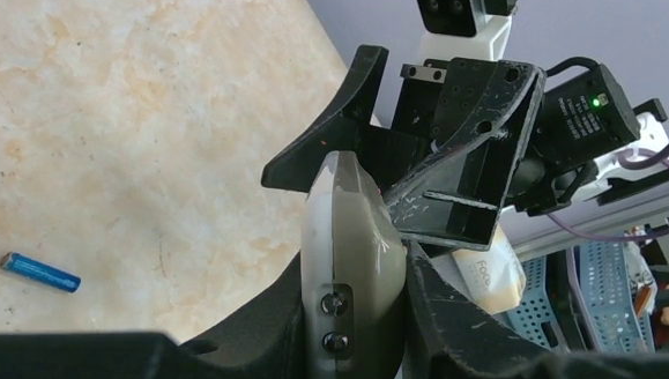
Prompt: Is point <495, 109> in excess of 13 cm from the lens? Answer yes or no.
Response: yes

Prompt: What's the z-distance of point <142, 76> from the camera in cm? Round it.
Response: around 43 cm

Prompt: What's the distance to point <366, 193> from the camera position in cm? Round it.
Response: around 11 cm

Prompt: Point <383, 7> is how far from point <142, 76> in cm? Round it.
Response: around 44 cm

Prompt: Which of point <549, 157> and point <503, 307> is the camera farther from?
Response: point <503, 307>

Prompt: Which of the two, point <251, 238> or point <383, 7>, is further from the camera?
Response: point <383, 7>

